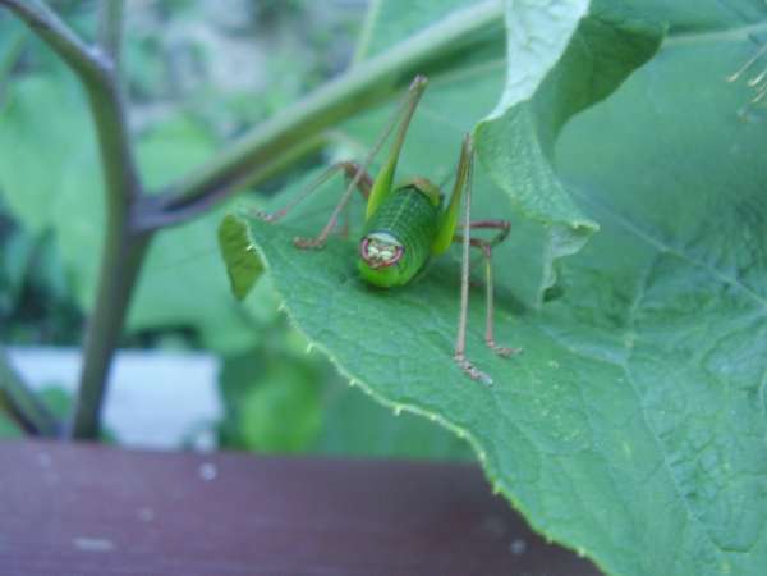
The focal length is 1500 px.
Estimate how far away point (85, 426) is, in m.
0.160
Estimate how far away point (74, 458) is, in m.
0.146
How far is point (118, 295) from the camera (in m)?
0.153
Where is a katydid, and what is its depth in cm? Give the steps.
Location: (412, 224)
Opposite edges: (368, 155), (501, 355)
Span in the image = √((501 - 368)² + (355 - 155)²) = 240 px
True span ≈ 2.2 cm
Distance from the camera = focal length × true span / span in the image = 1500 × 2.2 / 240 = 13.8 cm
